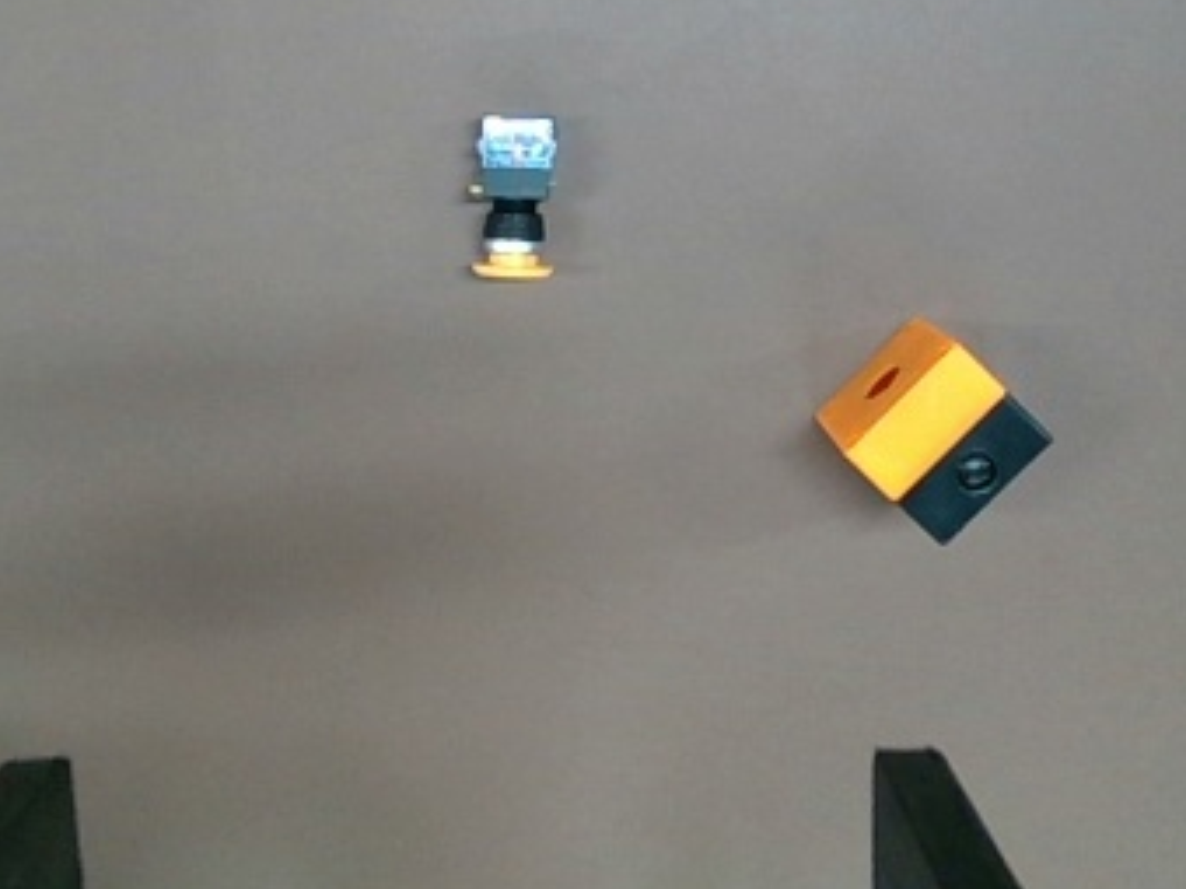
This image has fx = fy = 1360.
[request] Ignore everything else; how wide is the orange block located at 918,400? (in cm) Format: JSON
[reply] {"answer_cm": 7.0}
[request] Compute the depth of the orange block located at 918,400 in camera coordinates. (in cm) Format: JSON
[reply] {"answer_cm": 60.1}
